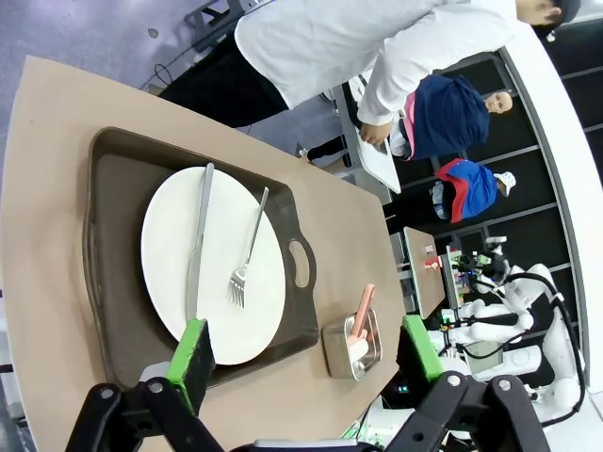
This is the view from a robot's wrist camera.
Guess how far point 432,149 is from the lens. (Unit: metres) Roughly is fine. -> About 2.20 metres.
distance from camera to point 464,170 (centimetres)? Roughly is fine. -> 288 centimetres.
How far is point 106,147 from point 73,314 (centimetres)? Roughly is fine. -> Roughly 18 centimetres.
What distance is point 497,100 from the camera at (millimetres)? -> Point 497,100 sits about 1869 millimetres away.
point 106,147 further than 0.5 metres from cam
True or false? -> false
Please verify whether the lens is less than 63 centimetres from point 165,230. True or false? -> true
